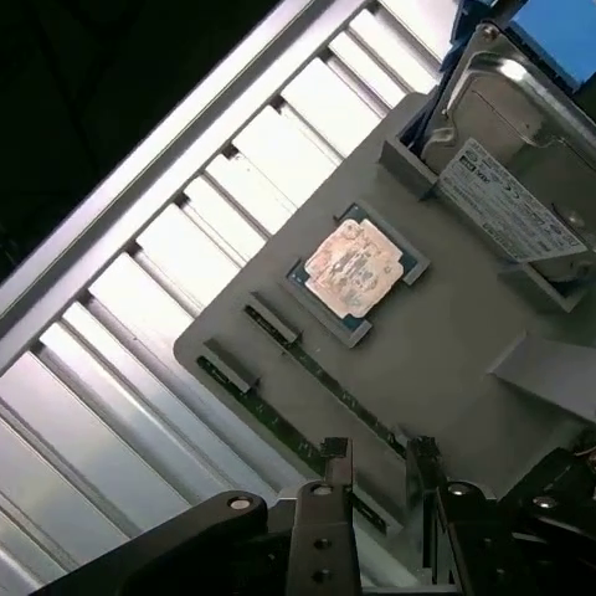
- Which of these two is further from the camera: the square silver processor, the hard drive? Answer in JSON.
- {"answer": "square silver processor"}
- Measure the width of the square silver processor from the image. (Unit: centimeters) Answer in JSON.
- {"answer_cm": 4.9}
